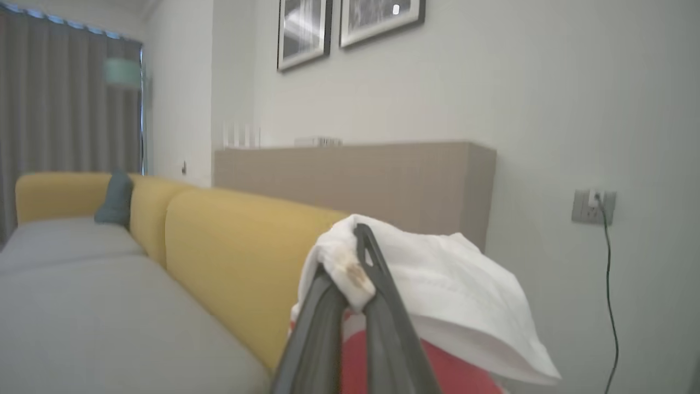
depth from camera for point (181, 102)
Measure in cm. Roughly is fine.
Looks like 197 cm.
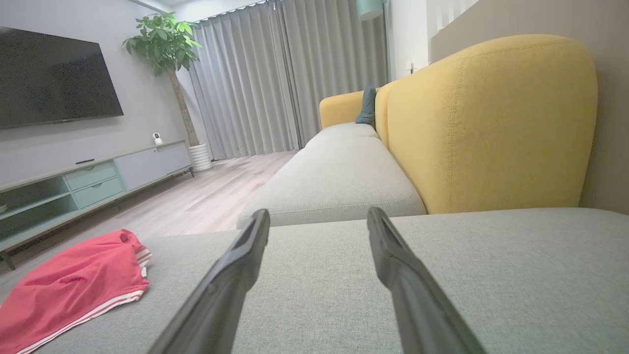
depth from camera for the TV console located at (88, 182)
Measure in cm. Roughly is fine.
Looks like 192 cm.
